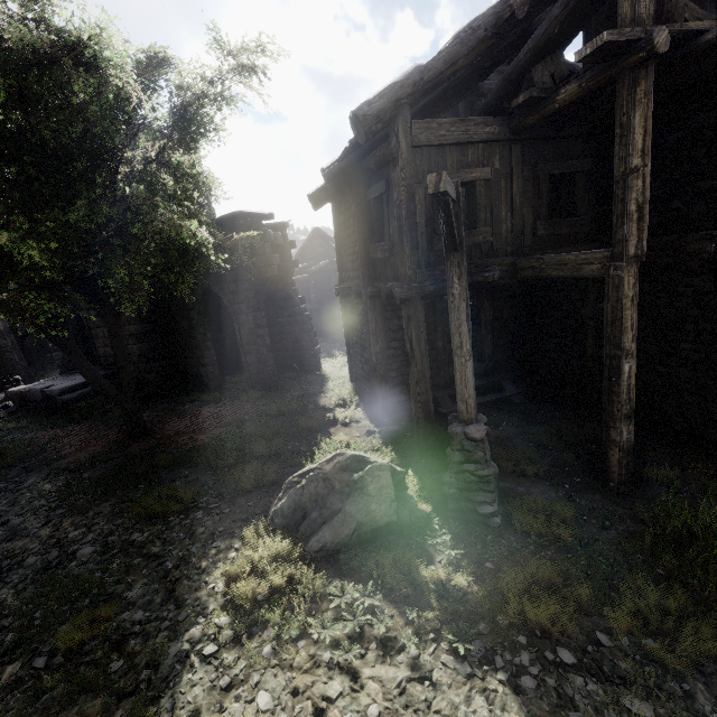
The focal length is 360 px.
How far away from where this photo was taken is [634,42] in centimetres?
467

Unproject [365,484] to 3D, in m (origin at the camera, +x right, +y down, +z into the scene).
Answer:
(0.11, 1.92, 5.46)

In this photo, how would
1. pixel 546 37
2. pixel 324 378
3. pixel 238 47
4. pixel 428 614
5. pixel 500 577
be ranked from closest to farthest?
pixel 428 614 < pixel 500 577 < pixel 546 37 < pixel 238 47 < pixel 324 378

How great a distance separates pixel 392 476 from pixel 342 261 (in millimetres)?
7622

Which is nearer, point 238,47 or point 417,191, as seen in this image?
point 417,191

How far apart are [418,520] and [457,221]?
4.59 meters

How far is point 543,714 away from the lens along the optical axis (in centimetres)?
325

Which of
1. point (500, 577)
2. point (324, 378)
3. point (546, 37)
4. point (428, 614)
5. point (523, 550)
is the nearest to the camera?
point (428, 614)

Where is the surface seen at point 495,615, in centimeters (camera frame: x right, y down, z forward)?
(165, 309, 431)

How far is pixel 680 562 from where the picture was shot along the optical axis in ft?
15.2

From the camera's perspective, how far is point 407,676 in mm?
3678

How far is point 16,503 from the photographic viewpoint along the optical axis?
746 cm

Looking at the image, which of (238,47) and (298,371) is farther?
(298,371)

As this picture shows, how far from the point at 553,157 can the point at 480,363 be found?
17.7ft

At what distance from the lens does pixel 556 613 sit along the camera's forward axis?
4285 millimetres

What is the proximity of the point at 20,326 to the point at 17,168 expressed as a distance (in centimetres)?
3296

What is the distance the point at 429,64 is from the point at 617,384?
21.0 ft

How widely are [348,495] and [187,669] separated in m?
2.68

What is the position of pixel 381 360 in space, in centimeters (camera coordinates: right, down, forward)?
(62, 5, 962)

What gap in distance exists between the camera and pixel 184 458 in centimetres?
864

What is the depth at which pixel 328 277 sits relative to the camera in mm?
28062

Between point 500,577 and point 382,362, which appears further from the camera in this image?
point 382,362

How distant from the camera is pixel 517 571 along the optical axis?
486 centimetres
